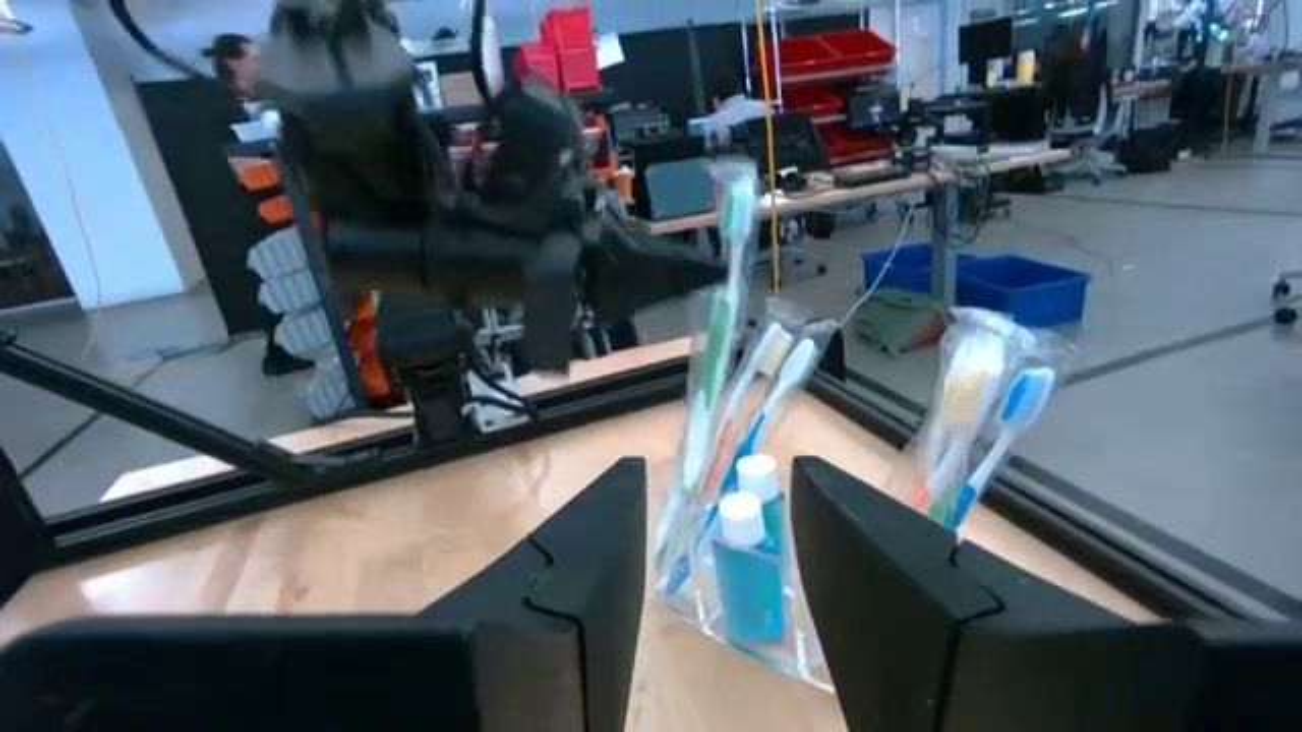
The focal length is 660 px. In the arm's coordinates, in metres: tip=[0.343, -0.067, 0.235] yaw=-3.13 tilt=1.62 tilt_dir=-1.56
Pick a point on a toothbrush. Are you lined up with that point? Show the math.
Toothbrush: at (1032, 385)
Where the gripper would land if lowered vertically: below the picture
Gap right in the picture ≈ 0.148 m
Gap up in the picture ≈ 0.177 m
Picture right, in the arm's axes = (cos(yaw), sin(yaw)) = (cos(-3.13), sin(-3.13)) = (-1.000, -0.012)
Picture up, in the arm's axes = (-sin(yaw), cos(yaw)) = (0.012, -1.000)
Move = gap right × picture right + gap up × picture up = 0.148 × (-1.000, -0.012) + 0.177 × (0.012, -1.000) = (-0.146, -0.179) m
New position = tip + move = (0.343, -0.067) + (-0.146, -0.179) = (0.197, -0.246) m
Distance to move = √((-0.146)² + (-0.179)²) = 0.231 m
Lined up (within 0.02 m)? 0.231 ≥ 0.02, so no
